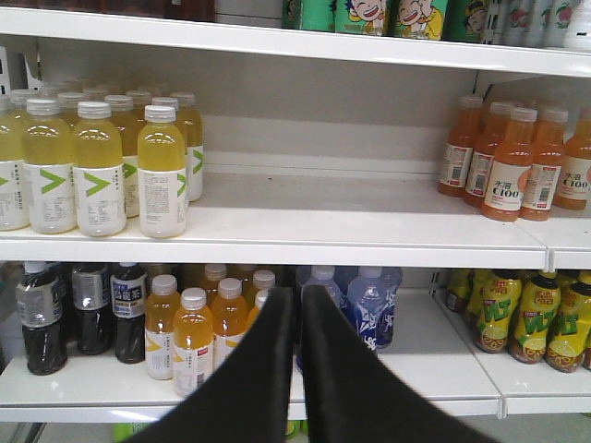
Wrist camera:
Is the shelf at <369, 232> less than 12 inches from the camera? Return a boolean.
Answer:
False
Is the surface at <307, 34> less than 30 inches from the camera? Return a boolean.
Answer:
True
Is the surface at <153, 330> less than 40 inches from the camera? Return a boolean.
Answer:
True
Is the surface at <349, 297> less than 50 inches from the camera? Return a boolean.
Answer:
True
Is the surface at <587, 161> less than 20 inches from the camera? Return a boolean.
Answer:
False
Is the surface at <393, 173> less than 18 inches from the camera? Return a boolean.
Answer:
False
